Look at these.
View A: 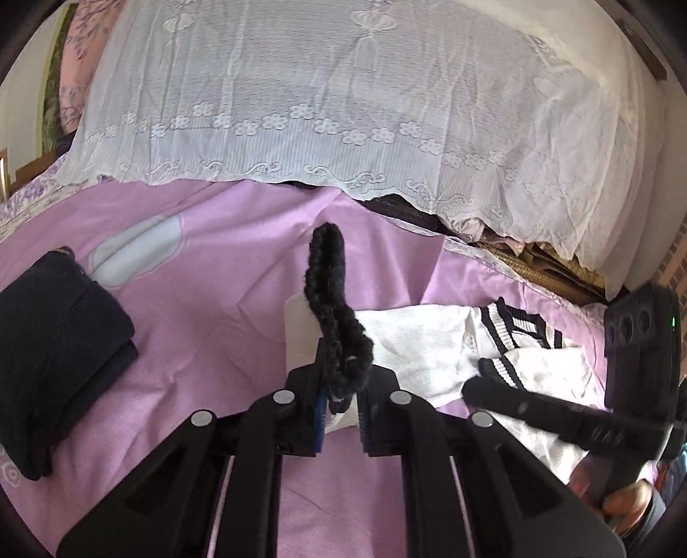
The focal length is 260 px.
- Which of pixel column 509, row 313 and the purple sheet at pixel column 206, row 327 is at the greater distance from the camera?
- Pixel column 509, row 313
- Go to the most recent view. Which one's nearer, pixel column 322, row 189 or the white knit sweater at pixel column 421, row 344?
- The white knit sweater at pixel column 421, row 344
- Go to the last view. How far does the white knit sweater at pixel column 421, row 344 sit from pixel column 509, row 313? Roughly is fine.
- 9 in
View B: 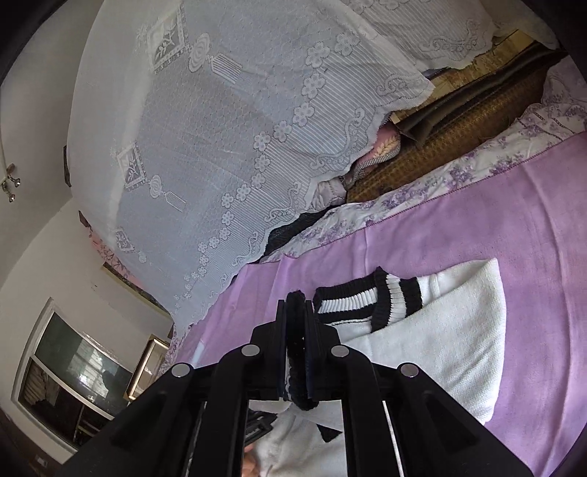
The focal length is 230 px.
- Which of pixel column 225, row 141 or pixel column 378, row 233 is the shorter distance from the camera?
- Pixel column 378, row 233
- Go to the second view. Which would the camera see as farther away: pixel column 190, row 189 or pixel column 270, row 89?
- Pixel column 190, row 189
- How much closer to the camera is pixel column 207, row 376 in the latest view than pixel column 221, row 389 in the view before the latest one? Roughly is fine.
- 5 in
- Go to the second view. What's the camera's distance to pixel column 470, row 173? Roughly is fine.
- 9 in
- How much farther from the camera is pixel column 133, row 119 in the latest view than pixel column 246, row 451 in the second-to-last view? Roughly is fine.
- 16 in
